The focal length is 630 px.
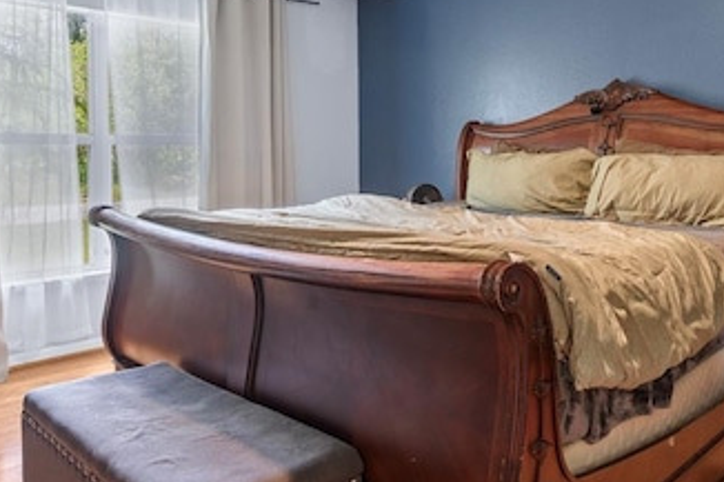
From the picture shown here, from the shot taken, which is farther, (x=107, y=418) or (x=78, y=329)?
(x=78, y=329)

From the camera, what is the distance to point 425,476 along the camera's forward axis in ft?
4.60

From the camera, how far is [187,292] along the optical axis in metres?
2.23

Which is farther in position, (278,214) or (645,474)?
(278,214)

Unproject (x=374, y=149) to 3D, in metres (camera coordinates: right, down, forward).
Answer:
(0.11, -0.74, 4.96)

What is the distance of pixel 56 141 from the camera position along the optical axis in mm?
3539

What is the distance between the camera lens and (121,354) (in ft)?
8.84

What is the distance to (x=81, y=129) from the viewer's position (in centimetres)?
365

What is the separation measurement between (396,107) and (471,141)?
0.90m

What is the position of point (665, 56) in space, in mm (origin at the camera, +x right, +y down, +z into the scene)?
(1627, -984, 3099)

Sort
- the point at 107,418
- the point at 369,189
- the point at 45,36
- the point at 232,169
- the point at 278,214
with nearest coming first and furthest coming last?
the point at 107,418, the point at 278,214, the point at 45,36, the point at 232,169, the point at 369,189

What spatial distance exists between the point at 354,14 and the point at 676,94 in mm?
2751

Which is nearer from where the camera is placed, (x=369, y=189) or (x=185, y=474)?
(x=185, y=474)

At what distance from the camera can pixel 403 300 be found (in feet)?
4.51

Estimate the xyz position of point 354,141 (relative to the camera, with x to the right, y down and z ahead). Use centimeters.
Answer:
(-5, -82, 503)

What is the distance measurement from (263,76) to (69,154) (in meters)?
1.27

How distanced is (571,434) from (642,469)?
0.34m

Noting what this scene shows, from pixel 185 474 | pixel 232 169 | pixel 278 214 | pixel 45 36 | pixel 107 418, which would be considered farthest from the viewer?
pixel 232 169

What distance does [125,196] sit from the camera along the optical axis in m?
3.84

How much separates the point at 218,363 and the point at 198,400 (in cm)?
29

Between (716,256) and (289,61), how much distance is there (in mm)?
3381

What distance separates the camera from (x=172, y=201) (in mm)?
4027

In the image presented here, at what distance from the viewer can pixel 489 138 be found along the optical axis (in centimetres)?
392
